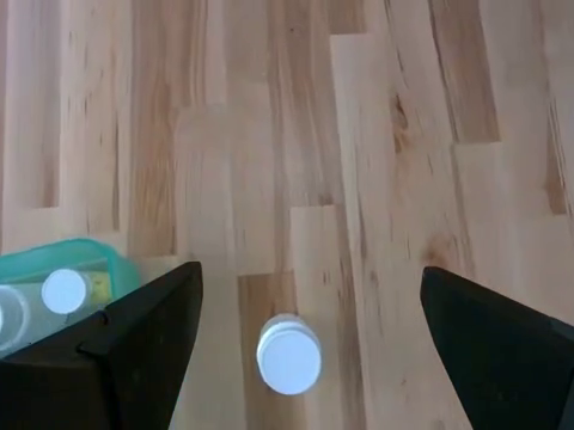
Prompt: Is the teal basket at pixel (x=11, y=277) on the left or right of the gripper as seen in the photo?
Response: Easy: left.

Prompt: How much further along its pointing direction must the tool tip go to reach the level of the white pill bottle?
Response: That'd be 3.4 inches.

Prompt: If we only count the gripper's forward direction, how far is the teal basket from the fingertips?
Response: Something like 4.4 inches.

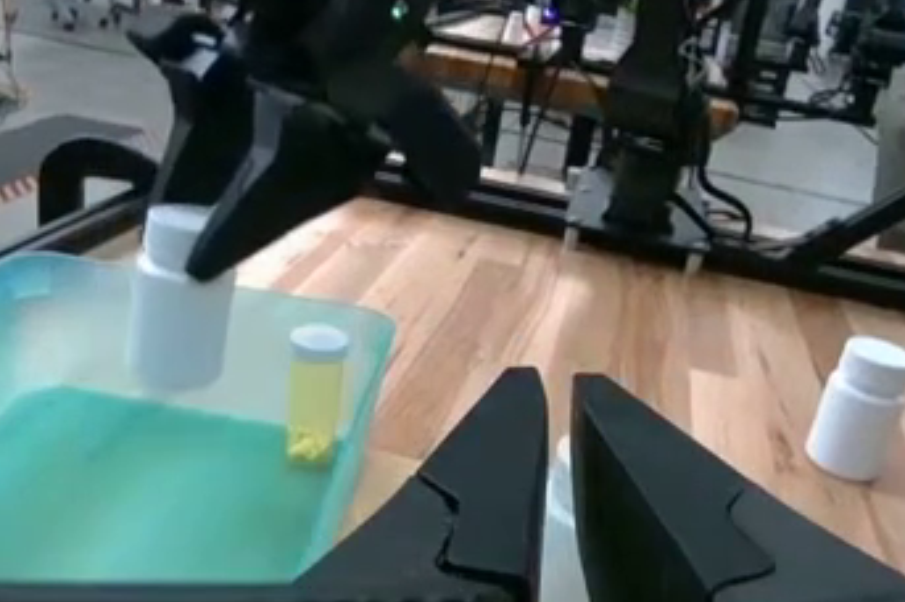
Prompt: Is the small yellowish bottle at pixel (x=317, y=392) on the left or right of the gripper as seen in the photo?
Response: Easy: left.

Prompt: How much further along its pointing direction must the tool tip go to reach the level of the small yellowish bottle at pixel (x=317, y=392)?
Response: That'd be 9.7 inches.

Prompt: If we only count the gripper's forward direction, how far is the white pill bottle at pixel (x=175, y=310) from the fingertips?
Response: Something like 9.0 inches.

